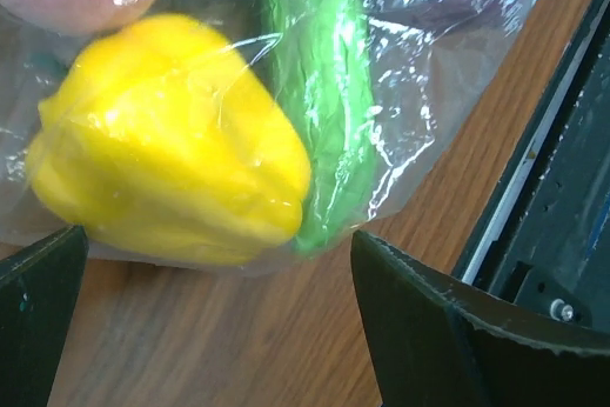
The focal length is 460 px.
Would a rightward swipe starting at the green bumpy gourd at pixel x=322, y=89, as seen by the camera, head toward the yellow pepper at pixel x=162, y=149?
no
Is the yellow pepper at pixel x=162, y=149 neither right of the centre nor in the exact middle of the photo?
yes
